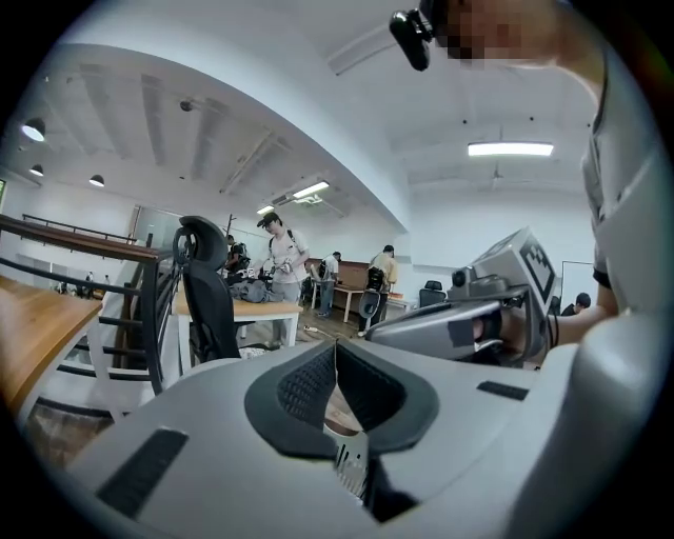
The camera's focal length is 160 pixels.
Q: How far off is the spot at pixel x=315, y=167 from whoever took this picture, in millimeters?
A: 3318 millimeters
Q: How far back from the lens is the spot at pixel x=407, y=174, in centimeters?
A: 281.4 centimeters
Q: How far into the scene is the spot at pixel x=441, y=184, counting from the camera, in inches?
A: 103.5 inches
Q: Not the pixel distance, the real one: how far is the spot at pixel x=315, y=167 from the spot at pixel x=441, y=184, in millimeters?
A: 2750 millimeters
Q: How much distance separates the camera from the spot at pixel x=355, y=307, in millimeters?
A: 3745 millimeters
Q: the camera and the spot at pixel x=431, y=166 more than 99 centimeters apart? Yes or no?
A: yes
